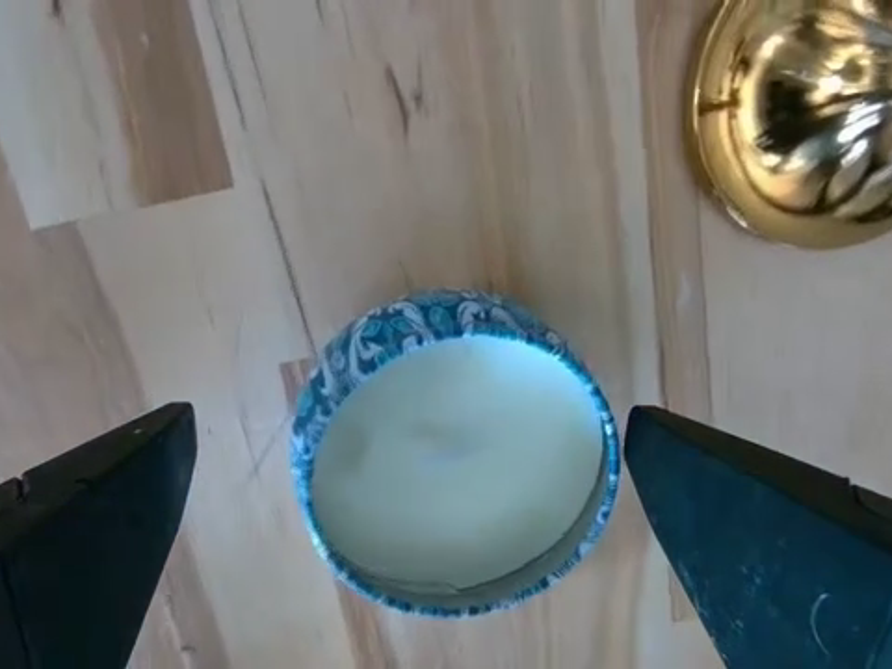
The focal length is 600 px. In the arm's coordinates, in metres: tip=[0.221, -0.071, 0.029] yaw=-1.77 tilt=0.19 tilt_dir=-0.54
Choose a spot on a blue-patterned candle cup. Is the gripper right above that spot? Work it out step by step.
Blue-patterned candle cup: at (458, 454)
Going straight down, the gripper lands at: (416, 444)
Gap right in the image ≈ 0.008 m
Gap up in the image ≈ -0.003 m
Image right, in the arm's axes = (cos(yaw), sin(yaw)) = (cos(-1.77), sin(-1.77)) = (-0.198, -0.980)
Image up, in the arm's axes = (-sin(yaw), cos(yaw)) = (0.980, -0.198)
Move = gap right × image right + gap up × image up = 0.008 × (-0.198, -0.980) + (-0.003) × (0.980, -0.198) = (-0.005, -0.007) m
New position = tip + move = (0.221, -0.071) + (-0.005, -0.007) = (0.216, -0.078) m
Distance to move = √((-0.005)² + (-0.007)²) = 0.009 m
Lined up (within 0.02 m)? 0.009 < 0.02, so yes
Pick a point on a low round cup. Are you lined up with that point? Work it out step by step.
Low round cup: at (433, 316)
Going straight down, the gripper lands at: (416, 444)
Gap right in the image ≈ 0.002 m
Gap up in the image ≈ 0.024 m
Image right, in the arm's axes = (cos(yaw), sin(yaw)) = (cos(-1.77), sin(-1.77)) = (-0.198, -0.980)
Image up, in the arm's axes = (-sin(yaw), cos(yaw)) = (0.980, -0.198)
Move = gap right × image right + gap up × image up = 0.002 × (-0.198, -0.980) + 0.024 × (0.980, -0.198) = (0.023, -0.007) m
New position = tip + move = (0.221, -0.071) + (0.023, -0.007) = (0.244, -0.078) m
Distance to move = √(0.023² + (-0.007)²) = 0.024 m
Lined up (within 0.02 m)? 0.024 ≥ 0.02, so no
